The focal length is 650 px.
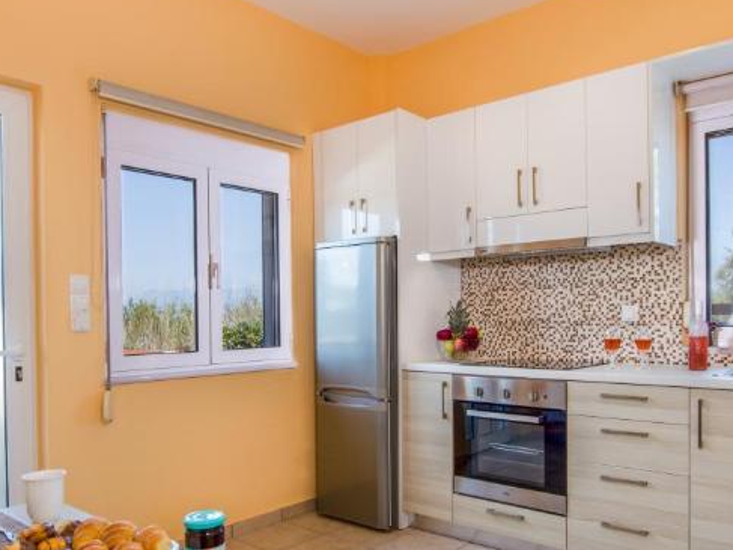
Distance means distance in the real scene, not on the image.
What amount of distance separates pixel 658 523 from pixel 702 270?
4.45 ft

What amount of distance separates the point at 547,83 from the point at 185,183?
211 cm

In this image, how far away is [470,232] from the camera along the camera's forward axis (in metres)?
3.74

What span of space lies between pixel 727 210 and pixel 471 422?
1.71 m

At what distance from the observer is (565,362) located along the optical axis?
3.68 meters

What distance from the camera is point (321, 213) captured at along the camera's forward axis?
412cm

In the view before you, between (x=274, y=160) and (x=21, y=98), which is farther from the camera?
(x=274, y=160)

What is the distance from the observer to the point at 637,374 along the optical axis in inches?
116

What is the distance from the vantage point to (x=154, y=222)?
342 cm

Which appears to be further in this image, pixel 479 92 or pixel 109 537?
pixel 479 92

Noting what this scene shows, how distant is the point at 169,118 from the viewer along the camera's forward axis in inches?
136

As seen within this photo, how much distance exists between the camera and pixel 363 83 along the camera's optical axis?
15.3ft

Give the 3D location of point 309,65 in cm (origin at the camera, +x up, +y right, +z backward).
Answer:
(129, -35, -423)

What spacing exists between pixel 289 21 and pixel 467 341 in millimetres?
2208

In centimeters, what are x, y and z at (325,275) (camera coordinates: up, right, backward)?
(-1, -24, -389)

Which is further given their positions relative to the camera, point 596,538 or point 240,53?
point 240,53

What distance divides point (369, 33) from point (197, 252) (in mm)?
1879

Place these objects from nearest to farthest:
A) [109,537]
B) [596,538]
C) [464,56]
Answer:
[109,537] < [596,538] < [464,56]

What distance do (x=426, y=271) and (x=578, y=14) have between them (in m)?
1.66

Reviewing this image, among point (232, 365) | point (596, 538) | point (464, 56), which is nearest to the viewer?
point (596, 538)

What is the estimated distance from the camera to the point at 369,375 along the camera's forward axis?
12.0 ft

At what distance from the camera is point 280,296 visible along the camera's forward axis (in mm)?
3962

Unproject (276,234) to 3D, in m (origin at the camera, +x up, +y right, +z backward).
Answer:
(0.23, -0.54, -3.99)
